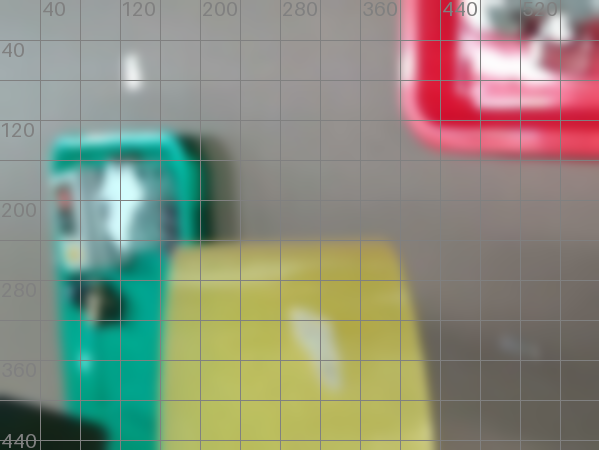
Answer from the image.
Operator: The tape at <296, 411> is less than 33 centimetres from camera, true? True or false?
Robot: true
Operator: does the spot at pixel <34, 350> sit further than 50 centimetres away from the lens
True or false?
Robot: true
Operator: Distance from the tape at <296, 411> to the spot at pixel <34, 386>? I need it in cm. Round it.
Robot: It's about 97 centimetres.
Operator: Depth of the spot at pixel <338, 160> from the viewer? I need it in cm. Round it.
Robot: It's roughly 58 centimetres from the lens.
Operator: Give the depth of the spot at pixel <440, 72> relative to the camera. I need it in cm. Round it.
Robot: Close to 48 centimetres.
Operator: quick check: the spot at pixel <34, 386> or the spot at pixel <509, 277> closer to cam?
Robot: The spot at pixel <509, 277> sits closer.
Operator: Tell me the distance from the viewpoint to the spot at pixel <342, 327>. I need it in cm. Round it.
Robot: The depth is 15 centimetres.
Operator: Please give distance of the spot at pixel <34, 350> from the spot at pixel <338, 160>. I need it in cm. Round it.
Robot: It's about 61 centimetres.
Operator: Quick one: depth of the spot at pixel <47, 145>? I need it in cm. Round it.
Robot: Estimated at 94 centimetres.
